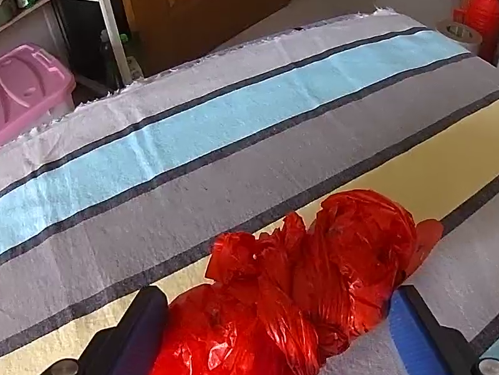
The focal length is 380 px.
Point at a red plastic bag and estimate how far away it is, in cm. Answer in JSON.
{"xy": [289, 295], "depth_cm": 10.4}
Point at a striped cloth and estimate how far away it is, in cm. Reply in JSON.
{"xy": [2, 272], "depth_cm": 15.8}
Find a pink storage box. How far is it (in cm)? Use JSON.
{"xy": [26, 89], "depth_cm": 62.4}
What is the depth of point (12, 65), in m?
0.701
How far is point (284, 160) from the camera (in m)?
0.203
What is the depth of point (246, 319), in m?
0.097
